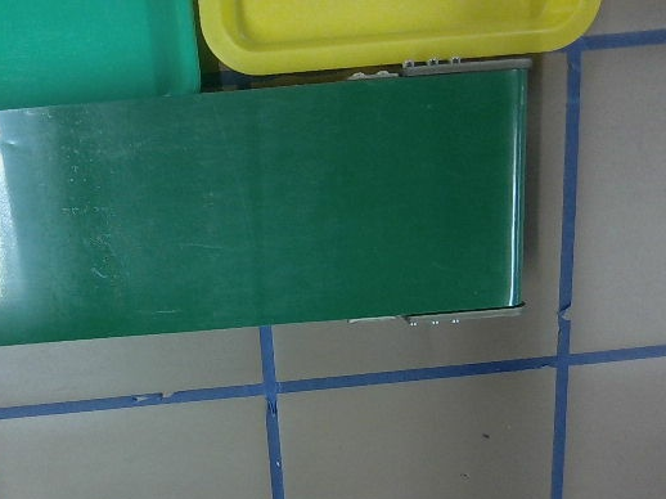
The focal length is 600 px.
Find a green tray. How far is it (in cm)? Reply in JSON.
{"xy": [345, 199], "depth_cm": 38.0}
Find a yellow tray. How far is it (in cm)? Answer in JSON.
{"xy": [261, 37], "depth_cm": 41.6}
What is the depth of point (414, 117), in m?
0.367
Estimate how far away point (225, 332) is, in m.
0.474
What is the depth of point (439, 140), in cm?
37.1
